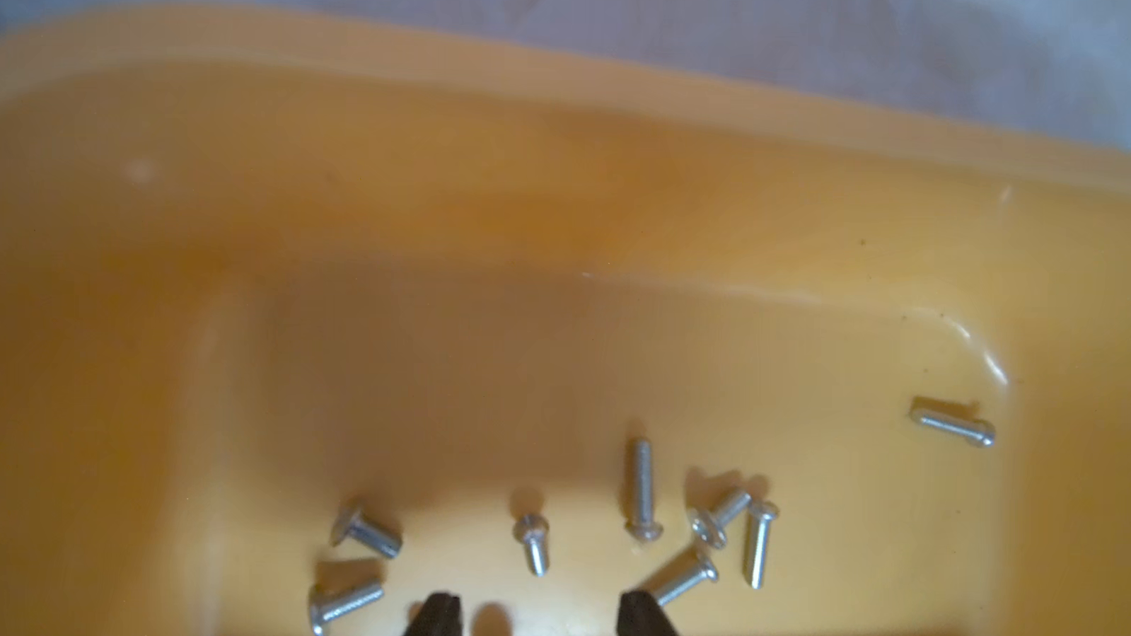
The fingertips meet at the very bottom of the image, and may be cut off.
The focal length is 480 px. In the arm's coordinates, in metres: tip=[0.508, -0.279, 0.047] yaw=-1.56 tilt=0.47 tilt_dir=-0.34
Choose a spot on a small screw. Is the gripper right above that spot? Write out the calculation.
Small screw: pixel (642, 526)
Where the gripper would land: (516, 561)
Error right in the image ≈ 0.033 m
Error up in the image ≈ 0.007 m
Image right, in the arm's axes = (cos(yaw), sin(yaw)) = (cos(-1.56), sin(-1.56)) = (0.011, -1.000)
Image up, in the arm's axes = (-sin(yaw), cos(yaw)) = (1.000, 0.011)
Move = error right × image right + error up × image up = 0.033 × (0.011, -1.000) + 0.007 × (1.000, 0.011) = (0.007, -0.033) m
New position = tip + move = (0.508, -0.279) + (0.007, -0.033) = (0.515, -0.312) m
Length of the move = √(0.007² + (-0.033)²) = 0.034 m
Lined up (within 0.02 m)? 0.034 ≥ 0.02, so no
